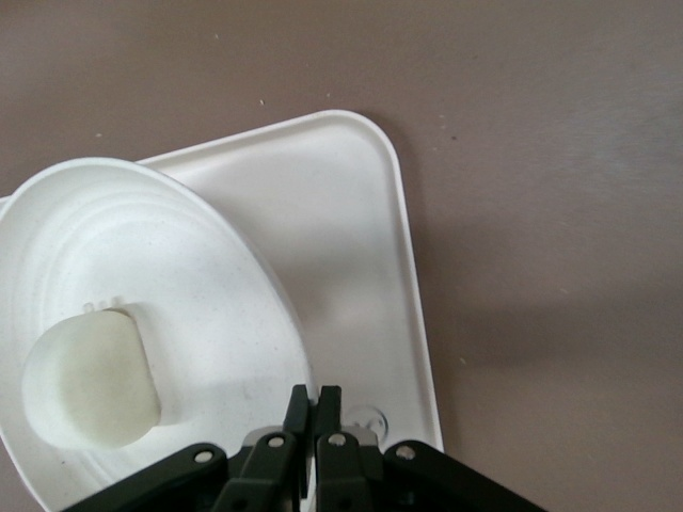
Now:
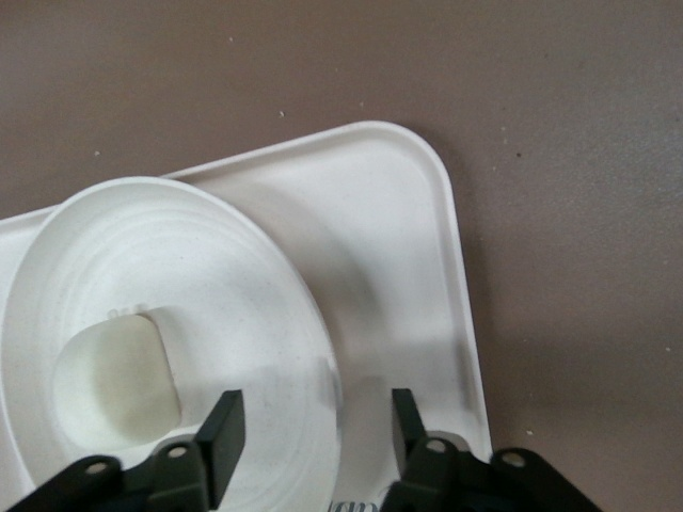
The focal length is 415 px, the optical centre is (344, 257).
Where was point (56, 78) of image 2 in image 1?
[56, 67]
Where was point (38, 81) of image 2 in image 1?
[40, 70]
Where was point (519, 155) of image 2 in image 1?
[454, 138]
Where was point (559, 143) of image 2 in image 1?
[485, 129]
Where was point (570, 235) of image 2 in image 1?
[493, 203]
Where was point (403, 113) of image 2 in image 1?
[362, 103]
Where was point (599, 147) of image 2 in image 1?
[515, 132]
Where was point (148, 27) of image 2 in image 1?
[141, 23]
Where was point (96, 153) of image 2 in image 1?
[98, 135]
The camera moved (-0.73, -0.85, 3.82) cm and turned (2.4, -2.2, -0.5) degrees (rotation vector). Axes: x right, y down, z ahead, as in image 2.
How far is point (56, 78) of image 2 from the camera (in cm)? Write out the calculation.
Match in image 1: (56, 67)
Lens distortion: small
Corrected for the turn = (56, 67) rotated by (-2.4, 2.2, 0.5) degrees = (85, 90)
Parallax in x = 85 - 56 = 29 px
Pixels from centre = 85 - 344 = -259 px
Depth = (focal length * move right - pixels from centre * move ahead) / parallax = (415 * (-0.73) - (-259) * 3.82) / 29 = (-302.95 - (-989.38)) / 29 = 686.43 / 29 = 23.7 cm
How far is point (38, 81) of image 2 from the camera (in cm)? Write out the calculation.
Match in image 1: (40, 70)
Lens distortion: small
Corrected for the turn = (40, 70) rotated by (-2.4, 2.2, 0.5) degrees = (70, 93)
Parallax in x = 70 - 38 = 32 px
Pixels from centre = 70 - 344 = -274 px
Depth = (focal length * move right - pixels from centre * move ahead) / parallax = (415 * (-0.73) - (-274) * 3.82) / 32 = (-302.95 - (-1046.68)) / 32 = 743.73 / 32 = 23.2 cm
